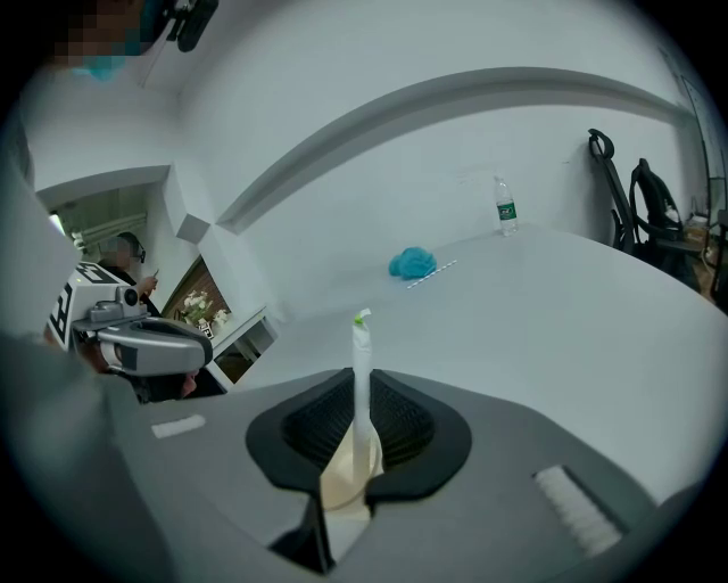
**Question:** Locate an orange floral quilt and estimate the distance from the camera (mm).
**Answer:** The camera can't see the orange floral quilt from here.

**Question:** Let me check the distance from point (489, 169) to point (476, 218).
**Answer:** approximately 259 mm

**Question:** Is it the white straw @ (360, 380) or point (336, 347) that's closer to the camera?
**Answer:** the white straw @ (360, 380)

